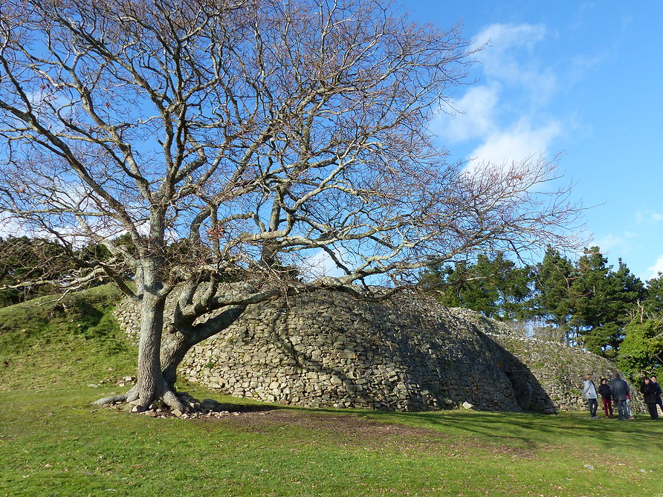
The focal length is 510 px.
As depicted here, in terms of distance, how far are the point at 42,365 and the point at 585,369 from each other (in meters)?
29.7

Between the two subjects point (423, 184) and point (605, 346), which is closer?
point (423, 184)

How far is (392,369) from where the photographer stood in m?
19.9

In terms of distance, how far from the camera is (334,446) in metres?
11.3

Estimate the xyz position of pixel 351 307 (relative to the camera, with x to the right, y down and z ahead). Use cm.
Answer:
(89, 261, 2228)

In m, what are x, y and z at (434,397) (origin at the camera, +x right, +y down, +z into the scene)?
(4.11, 5.98, 20.38)

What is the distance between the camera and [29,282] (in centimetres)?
1286

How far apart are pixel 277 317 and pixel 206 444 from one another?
1034 centimetres

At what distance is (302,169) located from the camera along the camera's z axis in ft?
42.4

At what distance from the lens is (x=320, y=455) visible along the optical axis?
33.3 feet

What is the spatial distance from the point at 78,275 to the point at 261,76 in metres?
7.56

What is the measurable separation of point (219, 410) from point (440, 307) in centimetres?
777

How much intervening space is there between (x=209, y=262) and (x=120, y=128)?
5037 millimetres

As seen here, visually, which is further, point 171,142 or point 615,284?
point 615,284

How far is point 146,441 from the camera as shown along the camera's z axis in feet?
33.6

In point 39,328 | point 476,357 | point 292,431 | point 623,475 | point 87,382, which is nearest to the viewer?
point 623,475

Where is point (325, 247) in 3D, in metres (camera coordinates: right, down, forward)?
(-0.17, -0.02, 13.00)

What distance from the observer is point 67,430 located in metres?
10.7

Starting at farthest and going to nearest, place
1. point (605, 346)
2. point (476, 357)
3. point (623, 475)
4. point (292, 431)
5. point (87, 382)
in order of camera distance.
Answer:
point (605, 346)
point (476, 357)
point (87, 382)
point (292, 431)
point (623, 475)

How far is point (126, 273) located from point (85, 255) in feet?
6.52

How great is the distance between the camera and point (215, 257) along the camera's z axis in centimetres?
1161

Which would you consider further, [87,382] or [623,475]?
[87,382]

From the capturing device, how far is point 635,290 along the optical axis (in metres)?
56.6
